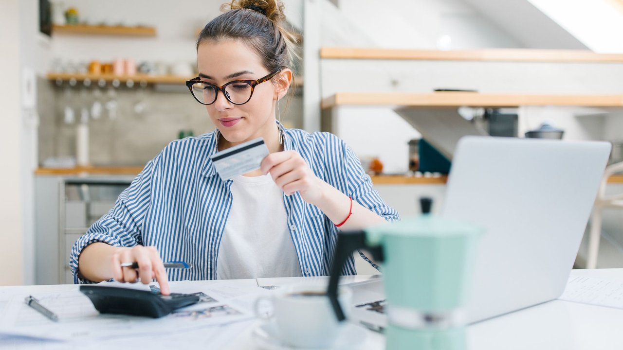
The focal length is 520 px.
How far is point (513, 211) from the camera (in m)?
0.723
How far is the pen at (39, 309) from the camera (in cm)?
81.8
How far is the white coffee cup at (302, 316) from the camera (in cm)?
59.3
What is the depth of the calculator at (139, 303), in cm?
77.2
